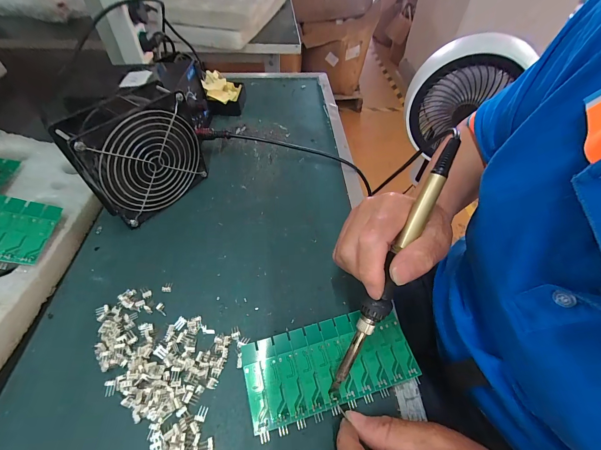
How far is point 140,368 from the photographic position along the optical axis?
22.6cm

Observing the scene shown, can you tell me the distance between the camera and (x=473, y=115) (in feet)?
1.12

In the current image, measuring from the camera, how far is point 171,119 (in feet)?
0.95

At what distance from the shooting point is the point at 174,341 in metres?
0.24

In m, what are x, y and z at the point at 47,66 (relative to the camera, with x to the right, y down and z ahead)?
(-0.601, -0.377, 0.659)

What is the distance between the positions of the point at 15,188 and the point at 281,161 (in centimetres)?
29.9

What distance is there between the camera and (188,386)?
0.724 ft

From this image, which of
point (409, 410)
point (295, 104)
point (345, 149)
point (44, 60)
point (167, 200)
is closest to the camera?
point (409, 410)

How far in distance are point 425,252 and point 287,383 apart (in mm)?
147

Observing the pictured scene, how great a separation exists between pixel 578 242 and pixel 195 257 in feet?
1.06

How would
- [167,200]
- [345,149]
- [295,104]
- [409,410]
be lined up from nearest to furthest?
[409,410] → [167,200] → [345,149] → [295,104]

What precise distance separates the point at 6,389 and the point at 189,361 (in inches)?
5.51

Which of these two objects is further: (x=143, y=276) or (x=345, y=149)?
(x=345, y=149)

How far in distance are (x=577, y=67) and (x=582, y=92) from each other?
2.2 cm

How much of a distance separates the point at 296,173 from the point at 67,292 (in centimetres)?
28.6

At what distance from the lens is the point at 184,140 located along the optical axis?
0.32 metres

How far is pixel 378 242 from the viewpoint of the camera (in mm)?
187

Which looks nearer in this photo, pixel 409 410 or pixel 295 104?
pixel 409 410

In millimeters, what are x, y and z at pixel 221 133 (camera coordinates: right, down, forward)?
(-107, -125, 378)

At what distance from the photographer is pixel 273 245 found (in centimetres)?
31.5

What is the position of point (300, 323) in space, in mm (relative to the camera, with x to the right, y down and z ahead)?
(0, 93, 261)

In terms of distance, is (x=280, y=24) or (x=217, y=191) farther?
(x=280, y=24)

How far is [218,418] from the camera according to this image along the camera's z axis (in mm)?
212
